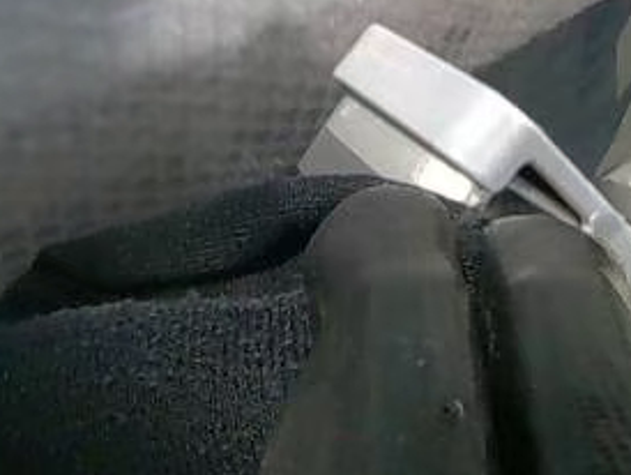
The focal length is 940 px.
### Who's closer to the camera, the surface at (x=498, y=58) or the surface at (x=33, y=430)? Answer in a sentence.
Between the surface at (x=498, y=58) and the surface at (x=33, y=430), the one that comes first in depth is the surface at (x=33, y=430).

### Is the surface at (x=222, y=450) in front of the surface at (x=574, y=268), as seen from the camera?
no

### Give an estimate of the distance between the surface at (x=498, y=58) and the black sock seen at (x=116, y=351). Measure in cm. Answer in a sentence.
A straight line from the surface at (x=498, y=58) to the black sock seen at (x=116, y=351) would be 25.2 cm long.

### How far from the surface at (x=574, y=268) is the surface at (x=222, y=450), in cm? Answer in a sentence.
In the real scene, the surface at (x=222, y=450) and the surface at (x=574, y=268) are separated by 3.9 cm, point to point.

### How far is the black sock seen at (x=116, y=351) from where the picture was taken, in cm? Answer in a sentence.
Relative to the camera, the black sock seen at (x=116, y=351) sits at a depth of 10.0 cm.

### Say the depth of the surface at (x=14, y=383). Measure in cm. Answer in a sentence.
The image puts the surface at (x=14, y=383) at a depth of 10.7 cm.

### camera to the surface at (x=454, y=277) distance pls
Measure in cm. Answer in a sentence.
The surface at (x=454, y=277) appears at a camera distance of 7.2 cm.

